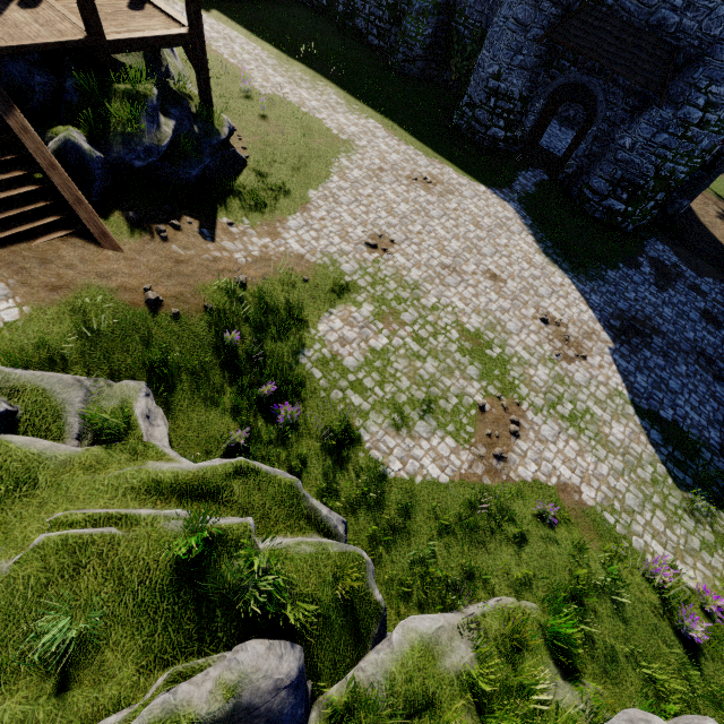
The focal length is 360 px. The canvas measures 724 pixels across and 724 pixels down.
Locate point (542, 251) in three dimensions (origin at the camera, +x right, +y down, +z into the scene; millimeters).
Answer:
(7975, -4875, 16000)

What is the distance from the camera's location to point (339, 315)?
11547 mm

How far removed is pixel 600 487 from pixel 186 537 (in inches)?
411

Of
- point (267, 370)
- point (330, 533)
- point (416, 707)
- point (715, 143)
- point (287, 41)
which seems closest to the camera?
point (416, 707)

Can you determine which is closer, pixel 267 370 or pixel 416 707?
pixel 416 707

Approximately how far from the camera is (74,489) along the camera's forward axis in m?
5.71

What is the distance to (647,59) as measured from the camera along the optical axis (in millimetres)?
15164

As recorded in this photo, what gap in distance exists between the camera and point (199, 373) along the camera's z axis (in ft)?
29.6

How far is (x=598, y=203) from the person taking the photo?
18781mm

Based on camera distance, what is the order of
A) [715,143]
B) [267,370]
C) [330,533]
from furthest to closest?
[715,143] > [267,370] > [330,533]

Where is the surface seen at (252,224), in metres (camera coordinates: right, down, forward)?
(-3.88, -4.89, 12.88)

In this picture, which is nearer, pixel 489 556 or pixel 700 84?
pixel 489 556

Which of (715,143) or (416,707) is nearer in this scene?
(416,707)

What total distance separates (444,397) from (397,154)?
518 inches

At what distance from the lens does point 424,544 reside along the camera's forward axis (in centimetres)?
839

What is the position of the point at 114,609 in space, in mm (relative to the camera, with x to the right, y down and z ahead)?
(-3297, 3297, 4828)

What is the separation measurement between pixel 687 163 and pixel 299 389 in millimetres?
20042

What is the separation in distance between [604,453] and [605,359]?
12.6 ft

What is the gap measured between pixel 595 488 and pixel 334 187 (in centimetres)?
1419

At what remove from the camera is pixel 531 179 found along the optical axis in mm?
19750

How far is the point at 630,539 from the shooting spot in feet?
31.0

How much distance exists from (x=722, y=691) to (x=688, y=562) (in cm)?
281

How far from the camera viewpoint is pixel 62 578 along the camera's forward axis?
15.6ft
